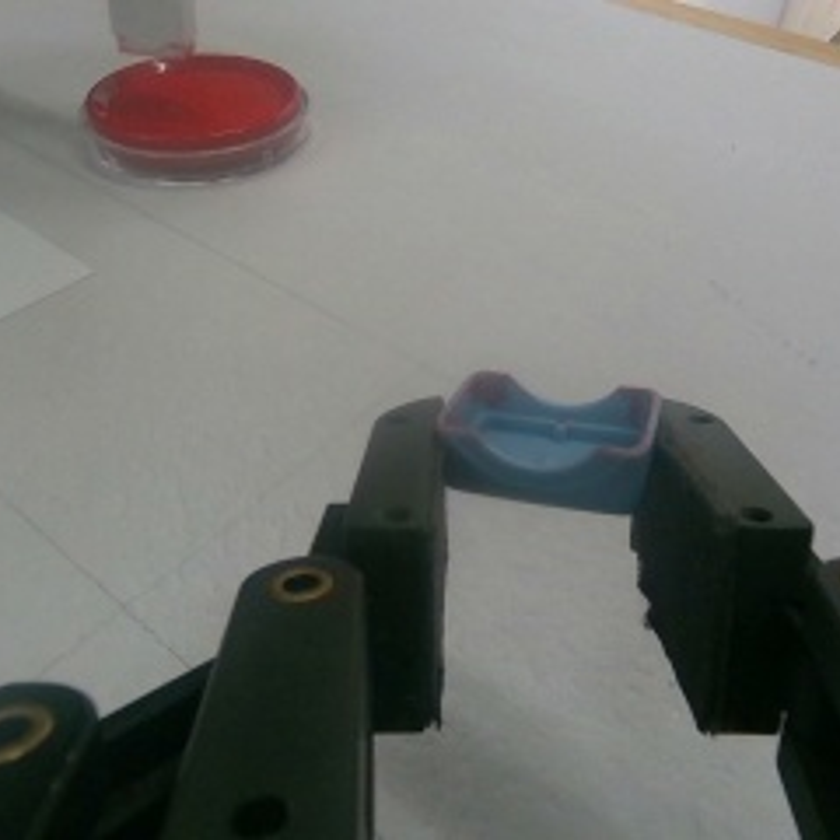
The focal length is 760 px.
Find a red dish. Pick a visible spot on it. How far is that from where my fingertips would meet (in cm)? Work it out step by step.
Where the fingertips would meet: at (535, 463), depth ≈ 11.2 cm
Red dish: at (197, 110), depth ≈ 27.1 cm
Ahead = object depth − fingertip depth = 27.1 − 11.2 = 15.9 cm
Right of the fingertips ≈ -10.8 cm
Down from the fingertips ≈ -11.7 cm
Straight-line distance = √(ahead² + right² + down²) = √(15.9² + (-10.8)² + (-11.7)²) = 22.5 cm
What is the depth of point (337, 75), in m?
0.327
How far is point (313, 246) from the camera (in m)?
0.236
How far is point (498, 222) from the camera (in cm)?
25.1
